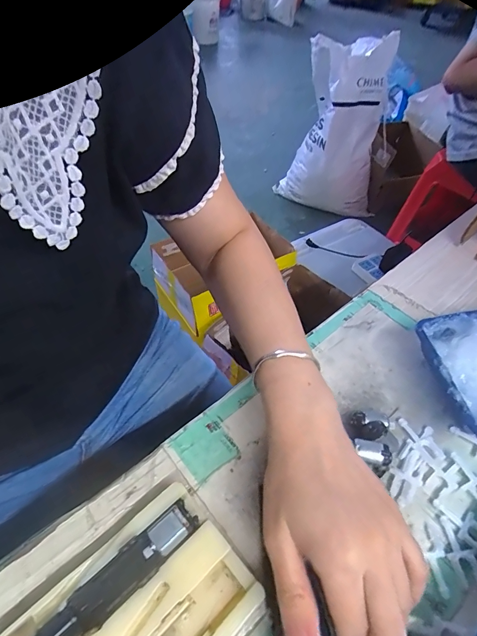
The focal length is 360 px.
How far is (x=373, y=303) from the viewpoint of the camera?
0.395 meters

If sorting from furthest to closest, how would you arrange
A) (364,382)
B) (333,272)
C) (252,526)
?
(333,272) > (364,382) > (252,526)

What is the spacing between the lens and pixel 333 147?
1.386 meters

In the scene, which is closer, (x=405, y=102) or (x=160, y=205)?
(x=160, y=205)

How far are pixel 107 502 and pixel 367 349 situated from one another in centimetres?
26.2

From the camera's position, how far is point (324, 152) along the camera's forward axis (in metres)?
1.414

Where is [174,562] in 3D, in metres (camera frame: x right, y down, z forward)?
(-0.040, 0.152, 0.222)

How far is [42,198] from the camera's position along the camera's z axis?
18.8 centimetres

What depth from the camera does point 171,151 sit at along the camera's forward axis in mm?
229

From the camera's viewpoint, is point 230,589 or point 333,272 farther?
point 333,272

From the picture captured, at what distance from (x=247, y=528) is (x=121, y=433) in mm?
226

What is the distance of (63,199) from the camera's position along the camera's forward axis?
0.197 metres

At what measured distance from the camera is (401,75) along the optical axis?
2.100m

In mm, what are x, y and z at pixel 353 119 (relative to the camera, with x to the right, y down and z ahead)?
(421, -728, 1304)

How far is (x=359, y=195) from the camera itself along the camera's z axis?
5.130ft

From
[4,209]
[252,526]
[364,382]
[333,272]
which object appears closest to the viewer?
[4,209]

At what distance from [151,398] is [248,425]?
0.165m

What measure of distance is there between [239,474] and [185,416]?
0.179 m

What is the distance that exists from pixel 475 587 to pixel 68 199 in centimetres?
34.7

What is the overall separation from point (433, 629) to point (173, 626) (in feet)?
0.513

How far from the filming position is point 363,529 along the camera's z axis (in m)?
0.186

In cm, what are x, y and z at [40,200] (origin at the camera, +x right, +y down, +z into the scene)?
(-10.4, -6.2, 18.7)
